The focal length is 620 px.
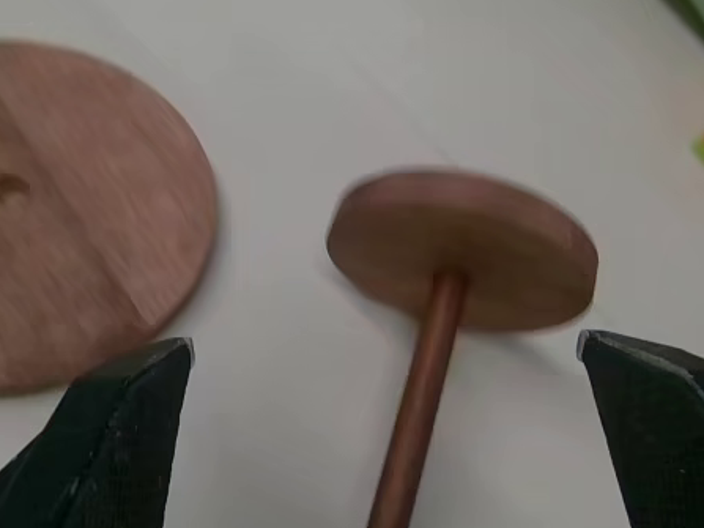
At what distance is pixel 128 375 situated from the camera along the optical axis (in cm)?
7.6

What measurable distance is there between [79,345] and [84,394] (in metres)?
0.143

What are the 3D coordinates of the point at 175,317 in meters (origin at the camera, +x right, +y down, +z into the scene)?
(-0.065, 0.020, 0.226)

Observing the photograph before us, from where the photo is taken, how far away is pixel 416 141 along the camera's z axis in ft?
1.039

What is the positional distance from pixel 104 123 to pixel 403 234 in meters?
0.133

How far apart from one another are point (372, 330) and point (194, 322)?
0.231 feet

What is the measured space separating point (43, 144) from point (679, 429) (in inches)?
9.14

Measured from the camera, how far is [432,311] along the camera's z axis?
8.31 inches

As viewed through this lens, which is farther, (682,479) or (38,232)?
(38,232)

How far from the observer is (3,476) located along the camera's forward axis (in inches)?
2.37

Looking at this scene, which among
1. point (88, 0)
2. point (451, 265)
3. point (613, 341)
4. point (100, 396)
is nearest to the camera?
point (100, 396)

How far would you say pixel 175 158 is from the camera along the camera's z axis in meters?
0.251

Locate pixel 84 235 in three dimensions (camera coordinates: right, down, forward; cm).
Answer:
(-9.7, -1.0, 22.1)

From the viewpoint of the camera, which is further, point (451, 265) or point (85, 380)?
point (451, 265)

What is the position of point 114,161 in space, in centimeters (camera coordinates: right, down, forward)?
(-9.3, -4.0, 24.0)

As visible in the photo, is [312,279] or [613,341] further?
[312,279]

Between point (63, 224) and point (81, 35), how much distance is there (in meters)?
0.106

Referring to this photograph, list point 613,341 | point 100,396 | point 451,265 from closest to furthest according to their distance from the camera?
1. point 100,396
2. point 613,341
3. point 451,265

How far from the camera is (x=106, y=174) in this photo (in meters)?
0.236

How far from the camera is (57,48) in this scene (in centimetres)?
25.7

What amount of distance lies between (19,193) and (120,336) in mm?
67

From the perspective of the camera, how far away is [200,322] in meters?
0.229

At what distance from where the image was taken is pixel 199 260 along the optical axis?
23.2 centimetres
